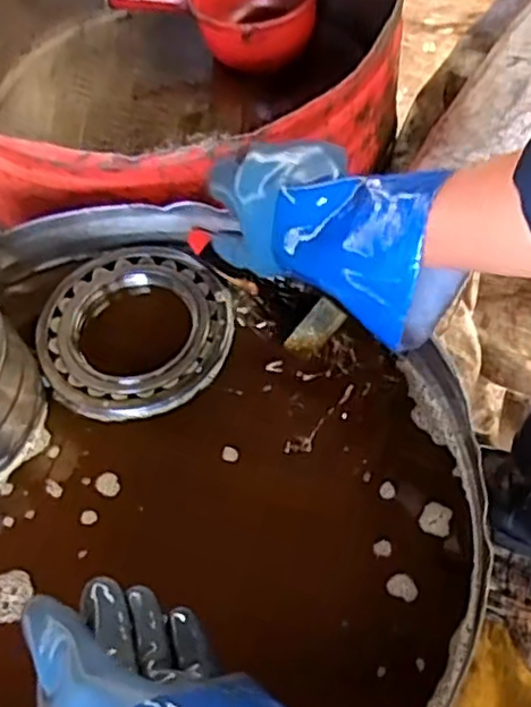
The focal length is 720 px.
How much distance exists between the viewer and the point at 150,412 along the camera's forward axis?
62.3 centimetres

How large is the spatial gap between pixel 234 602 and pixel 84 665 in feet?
0.77

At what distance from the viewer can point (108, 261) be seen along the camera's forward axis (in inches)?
28.05

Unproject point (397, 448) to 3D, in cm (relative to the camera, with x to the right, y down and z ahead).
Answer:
(10.9, 8.0, 58.1)

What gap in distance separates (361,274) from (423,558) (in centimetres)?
22.4

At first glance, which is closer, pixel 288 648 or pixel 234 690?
pixel 234 690

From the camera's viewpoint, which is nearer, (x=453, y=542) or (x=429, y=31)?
(x=453, y=542)

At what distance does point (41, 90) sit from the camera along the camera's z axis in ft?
3.51

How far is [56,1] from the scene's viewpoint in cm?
110.2

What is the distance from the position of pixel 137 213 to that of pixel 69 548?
0.32 m

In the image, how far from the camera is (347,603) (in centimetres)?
51.3

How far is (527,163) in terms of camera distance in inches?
14.81

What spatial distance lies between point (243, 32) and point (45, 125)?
0.29 meters

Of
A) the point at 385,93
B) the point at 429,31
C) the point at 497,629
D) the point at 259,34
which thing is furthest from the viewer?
the point at 429,31

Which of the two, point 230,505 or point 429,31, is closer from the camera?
point 230,505

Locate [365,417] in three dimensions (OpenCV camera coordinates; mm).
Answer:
(85, 56, 600)

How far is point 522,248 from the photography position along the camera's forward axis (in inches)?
16.18

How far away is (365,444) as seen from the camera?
1.923 ft

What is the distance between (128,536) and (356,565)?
179mm

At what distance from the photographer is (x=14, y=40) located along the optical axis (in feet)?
3.52

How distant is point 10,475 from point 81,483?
2.40 inches

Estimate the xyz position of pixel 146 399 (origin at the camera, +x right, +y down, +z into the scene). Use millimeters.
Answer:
(-102, 43, 631)

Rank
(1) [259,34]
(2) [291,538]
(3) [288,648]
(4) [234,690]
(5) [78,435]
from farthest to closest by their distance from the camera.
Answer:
(1) [259,34] → (5) [78,435] → (2) [291,538] → (3) [288,648] → (4) [234,690]
